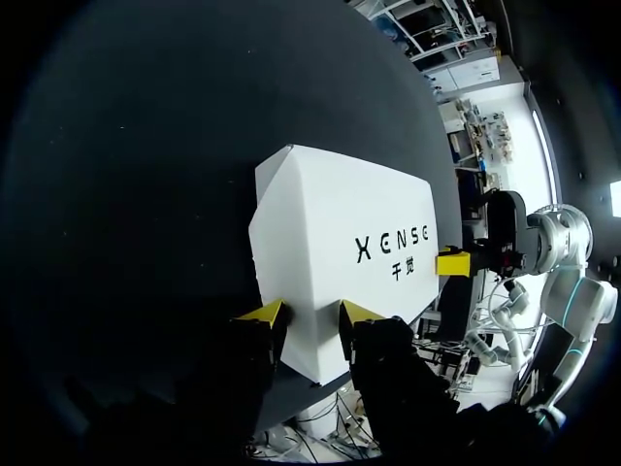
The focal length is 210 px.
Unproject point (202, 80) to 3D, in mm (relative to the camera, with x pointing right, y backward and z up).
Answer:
(-76, -99, 103)

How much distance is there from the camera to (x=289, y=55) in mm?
147

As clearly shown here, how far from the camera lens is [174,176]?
9.3 cm

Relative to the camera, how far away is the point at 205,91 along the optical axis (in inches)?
4.01

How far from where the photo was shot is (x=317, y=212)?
0.349 feet

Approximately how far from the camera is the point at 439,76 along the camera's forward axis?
2499 millimetres

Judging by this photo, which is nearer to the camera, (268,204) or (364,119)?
(268,204)

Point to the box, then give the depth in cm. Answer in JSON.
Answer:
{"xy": [340, 234], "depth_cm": 11.2}

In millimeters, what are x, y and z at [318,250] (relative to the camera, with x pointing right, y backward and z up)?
(3, -104, -11)

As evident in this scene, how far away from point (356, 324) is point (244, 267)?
74mm

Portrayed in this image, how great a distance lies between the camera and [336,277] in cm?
10.8

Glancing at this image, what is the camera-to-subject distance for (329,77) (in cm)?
17.9

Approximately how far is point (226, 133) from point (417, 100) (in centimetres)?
47.4

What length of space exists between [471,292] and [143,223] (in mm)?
1351

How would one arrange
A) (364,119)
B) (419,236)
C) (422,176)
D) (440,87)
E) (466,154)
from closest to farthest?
(419,236) < (364,119) < (422,176) < (440,87) < (466,154)

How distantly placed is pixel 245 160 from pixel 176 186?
47 millimetres

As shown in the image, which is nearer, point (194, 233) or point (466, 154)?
point (194, 233)

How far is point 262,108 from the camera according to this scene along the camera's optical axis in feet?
0.43
